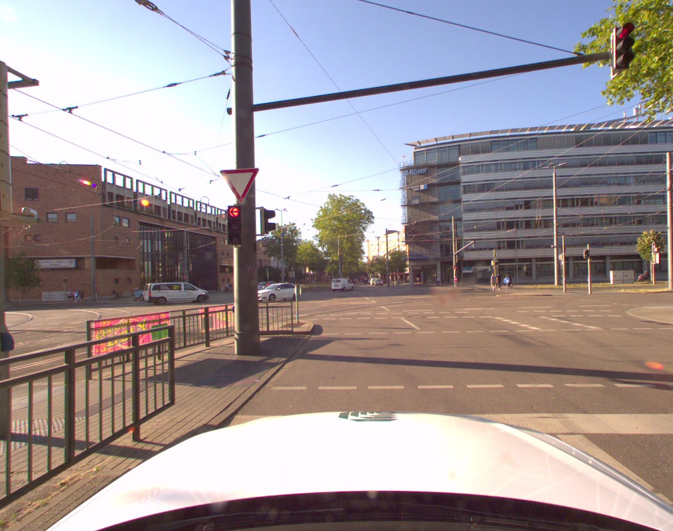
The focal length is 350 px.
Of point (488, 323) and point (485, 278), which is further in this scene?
point (485, 278)

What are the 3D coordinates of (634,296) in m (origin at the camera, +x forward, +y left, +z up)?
(20.56, -18.66, -1.88)

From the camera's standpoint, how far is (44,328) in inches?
602

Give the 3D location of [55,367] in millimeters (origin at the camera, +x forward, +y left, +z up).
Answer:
(2563, 1923, -699)

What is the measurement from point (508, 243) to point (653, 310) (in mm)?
52814

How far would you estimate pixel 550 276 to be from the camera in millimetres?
56385

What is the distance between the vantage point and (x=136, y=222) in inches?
2518

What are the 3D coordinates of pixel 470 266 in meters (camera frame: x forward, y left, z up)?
(60.35, -23.82, -0.13)

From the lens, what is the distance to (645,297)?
19.5 m

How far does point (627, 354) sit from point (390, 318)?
325 inches

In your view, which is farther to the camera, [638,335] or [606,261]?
[606,261]

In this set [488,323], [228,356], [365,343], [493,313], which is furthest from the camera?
[493,313]

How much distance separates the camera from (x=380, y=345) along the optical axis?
8.10m

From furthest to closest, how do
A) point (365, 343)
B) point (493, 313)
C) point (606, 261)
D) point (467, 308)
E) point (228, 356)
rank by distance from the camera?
1. point (606, 261)
2. point (467, 308)
3. point (493, 313)
4. point (365, 343)
5. point (228, 356)

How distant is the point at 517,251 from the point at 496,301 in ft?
137

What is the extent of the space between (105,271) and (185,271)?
1134cm

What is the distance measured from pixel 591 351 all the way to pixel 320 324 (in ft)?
26.4

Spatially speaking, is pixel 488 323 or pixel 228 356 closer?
pixel 228 356

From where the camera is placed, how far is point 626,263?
54.9m

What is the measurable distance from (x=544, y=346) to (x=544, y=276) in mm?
57691

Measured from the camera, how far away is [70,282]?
55.8 metres

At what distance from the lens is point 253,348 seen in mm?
7638

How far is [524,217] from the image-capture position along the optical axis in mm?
56568
